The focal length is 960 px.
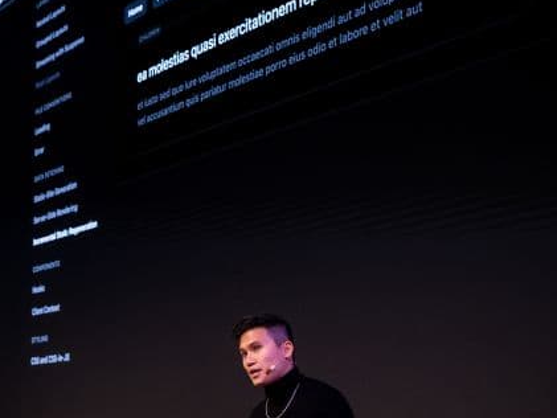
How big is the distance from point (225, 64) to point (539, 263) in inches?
73.1

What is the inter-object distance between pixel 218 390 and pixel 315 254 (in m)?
0.88

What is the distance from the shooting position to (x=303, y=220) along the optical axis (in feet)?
14.0

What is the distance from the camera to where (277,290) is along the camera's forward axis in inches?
171

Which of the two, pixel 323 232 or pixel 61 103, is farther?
pixel 61 103

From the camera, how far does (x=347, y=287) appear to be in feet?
13.3

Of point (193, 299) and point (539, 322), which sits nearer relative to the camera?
point (539, 322)

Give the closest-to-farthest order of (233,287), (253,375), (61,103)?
(253,375) < (233,287) < (61,103)

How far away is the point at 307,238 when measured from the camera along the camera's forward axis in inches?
167

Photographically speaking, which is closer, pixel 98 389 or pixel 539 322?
pixel 539 322

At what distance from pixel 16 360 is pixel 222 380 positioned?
6.54 ft

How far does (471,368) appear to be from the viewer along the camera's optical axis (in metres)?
3.55

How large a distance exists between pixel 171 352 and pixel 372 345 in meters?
1.32

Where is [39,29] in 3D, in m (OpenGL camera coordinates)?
(-1.54, 1.15, -6.11)

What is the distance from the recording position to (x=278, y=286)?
14.2ft

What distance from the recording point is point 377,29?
392cm

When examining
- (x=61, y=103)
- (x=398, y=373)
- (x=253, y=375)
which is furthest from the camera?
(x=61, y=103)

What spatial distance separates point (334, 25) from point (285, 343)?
5.01 ft

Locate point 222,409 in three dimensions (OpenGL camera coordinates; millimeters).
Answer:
(-262, -949, -4517)

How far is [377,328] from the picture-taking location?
12.8 feet

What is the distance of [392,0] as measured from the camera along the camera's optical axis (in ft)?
12.7

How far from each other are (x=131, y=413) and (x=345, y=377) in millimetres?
1531

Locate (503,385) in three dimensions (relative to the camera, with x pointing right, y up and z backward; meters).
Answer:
(0.79, -0.62, -3.45)
